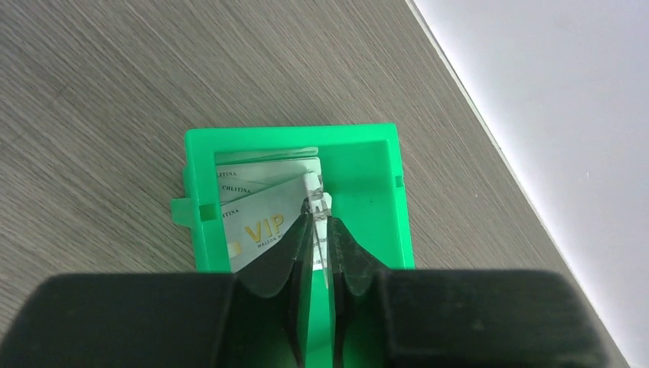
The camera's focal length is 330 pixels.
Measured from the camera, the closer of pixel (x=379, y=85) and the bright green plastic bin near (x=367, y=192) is the bright green plastic bin near (x=367, y=192).
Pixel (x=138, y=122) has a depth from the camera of 7.7 inches.
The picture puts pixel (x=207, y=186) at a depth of 5.5 inches.
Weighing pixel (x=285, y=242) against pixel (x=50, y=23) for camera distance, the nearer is pixel (x=285, y=242).
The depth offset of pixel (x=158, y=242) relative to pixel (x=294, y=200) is -1.3 inches.
